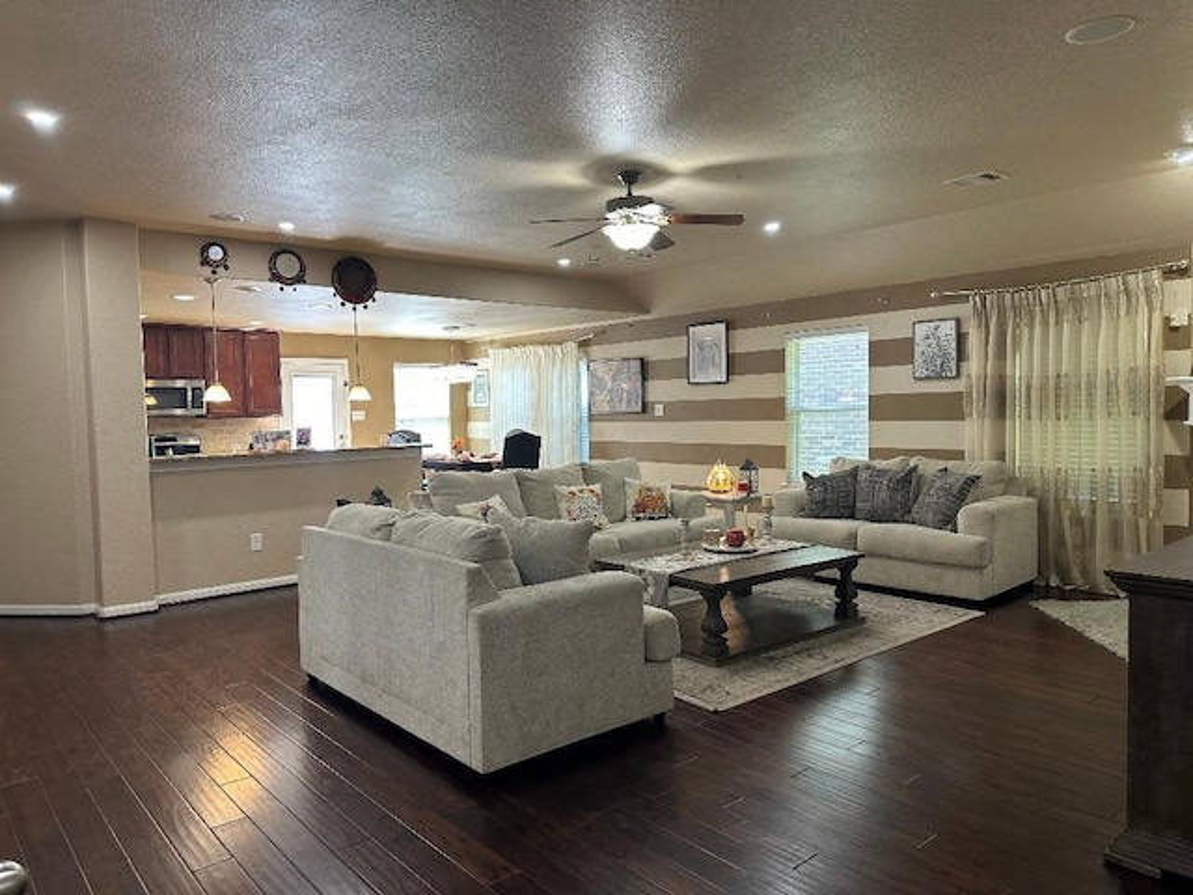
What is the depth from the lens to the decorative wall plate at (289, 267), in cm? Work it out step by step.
Edges: (286, 247), (286, 287)
Real span across the view ≈ 31.3 cm
Apparent span = 287 − 247 = 40 px
Focal length ≈ 830 px
Depth = focal length × real span ÷ apparent span = 830 × 31.3 ÷ 40 = 649.5 cm
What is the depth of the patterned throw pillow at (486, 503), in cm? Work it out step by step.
Edges: (456, 513), (506, 503)
Real span across the view ≈ 31.2 cm
Apparent span = √((506 − 456)² + (513 − 503)²) = 51 px
Depth = focal length × real span ÷ apparent span = 830 × 31.2 ÷ 51 = 507.8 cm
